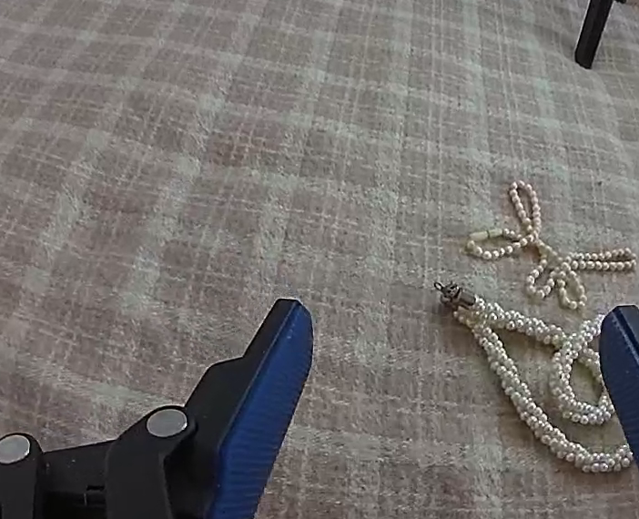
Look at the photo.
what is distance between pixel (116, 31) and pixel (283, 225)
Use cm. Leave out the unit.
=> 17.0
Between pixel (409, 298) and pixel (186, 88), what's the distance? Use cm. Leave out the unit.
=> 16.1
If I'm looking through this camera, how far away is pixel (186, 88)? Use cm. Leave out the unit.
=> 28.7
